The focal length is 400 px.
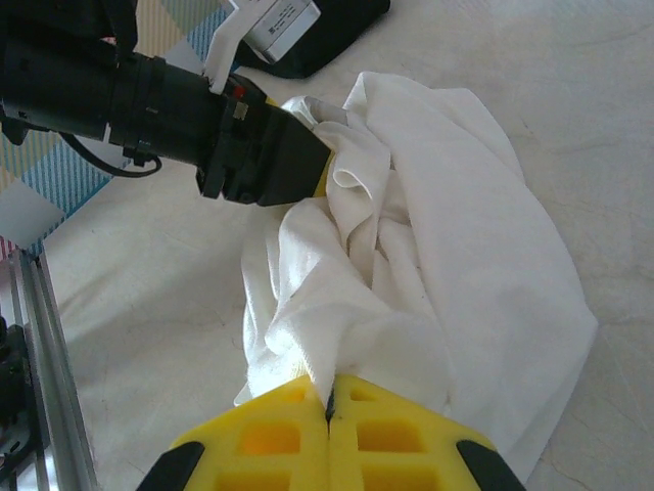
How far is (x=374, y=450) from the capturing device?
7.2 centimetres

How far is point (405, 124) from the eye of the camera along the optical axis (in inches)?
12.21

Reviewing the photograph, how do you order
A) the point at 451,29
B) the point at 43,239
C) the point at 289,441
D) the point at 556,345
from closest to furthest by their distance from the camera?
the point at 289,441 → the point at 556,345 → the point at 451,29 → the point at 43,239

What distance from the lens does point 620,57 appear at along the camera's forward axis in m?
0.330

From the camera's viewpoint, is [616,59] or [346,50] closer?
[616,59]

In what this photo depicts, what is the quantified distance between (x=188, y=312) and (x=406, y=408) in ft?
1.108

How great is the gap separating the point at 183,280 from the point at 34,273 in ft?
1.061

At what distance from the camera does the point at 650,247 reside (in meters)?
0.236

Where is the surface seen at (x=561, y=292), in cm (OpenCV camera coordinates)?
(12.8, 2.4, 21.2)

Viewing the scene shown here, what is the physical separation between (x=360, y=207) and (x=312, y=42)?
0.386m

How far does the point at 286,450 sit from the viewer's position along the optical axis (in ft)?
0.237

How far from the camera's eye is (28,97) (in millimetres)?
195

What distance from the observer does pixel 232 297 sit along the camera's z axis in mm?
365

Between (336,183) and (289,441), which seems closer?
(289,441)

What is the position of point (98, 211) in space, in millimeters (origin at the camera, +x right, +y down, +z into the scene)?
(-333, -53, 593)

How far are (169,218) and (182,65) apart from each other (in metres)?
0.342

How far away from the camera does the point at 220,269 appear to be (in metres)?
0.395

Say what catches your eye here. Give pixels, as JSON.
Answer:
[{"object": "cloth", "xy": [460, 235]}]
